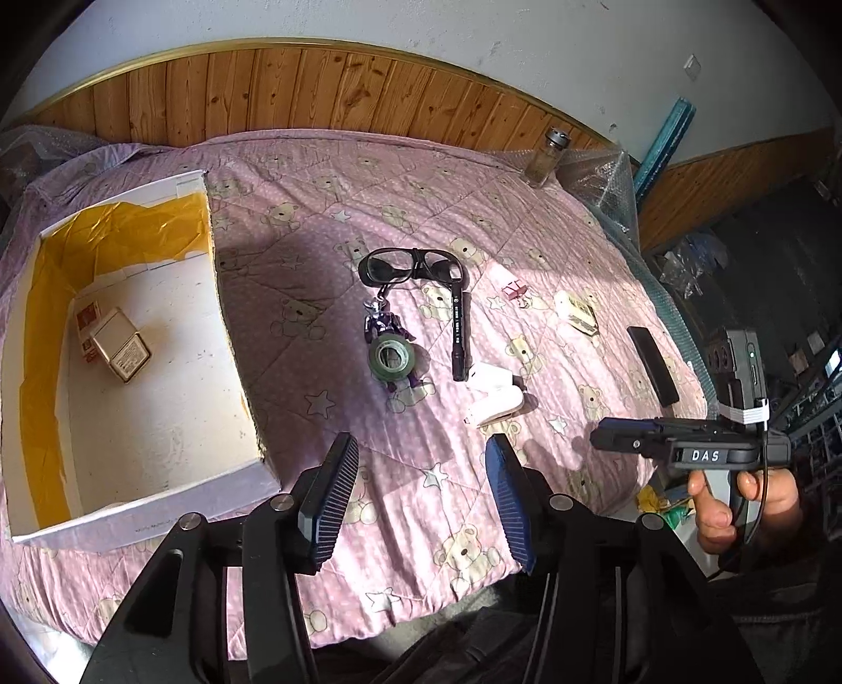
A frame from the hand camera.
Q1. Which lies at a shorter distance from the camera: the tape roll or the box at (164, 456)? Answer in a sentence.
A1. Of the tape roll and the box at (164, 456), the shallower in depth is the box.

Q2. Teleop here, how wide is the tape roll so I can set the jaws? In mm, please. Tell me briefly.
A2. The tape roll measures 48 millimetres across.

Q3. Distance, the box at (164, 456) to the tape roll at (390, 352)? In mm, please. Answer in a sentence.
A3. The box at (164, 456) and the tape roll at (390, 352) are 255 millimetres apart.

